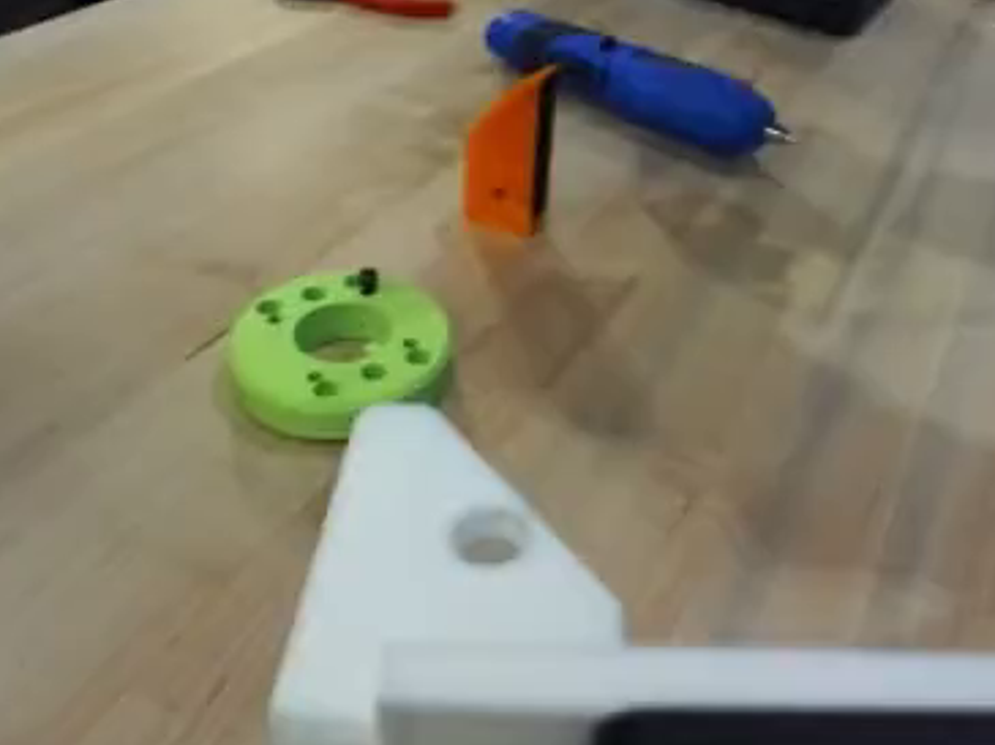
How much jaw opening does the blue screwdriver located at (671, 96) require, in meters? 0.042 meters
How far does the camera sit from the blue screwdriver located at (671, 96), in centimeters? 58.9 centimeters
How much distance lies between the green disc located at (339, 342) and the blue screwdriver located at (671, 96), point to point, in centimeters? 26.4 centimeters
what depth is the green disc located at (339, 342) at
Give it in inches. 16.6 inches
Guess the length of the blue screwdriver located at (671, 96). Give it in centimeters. 21.1 centimeters
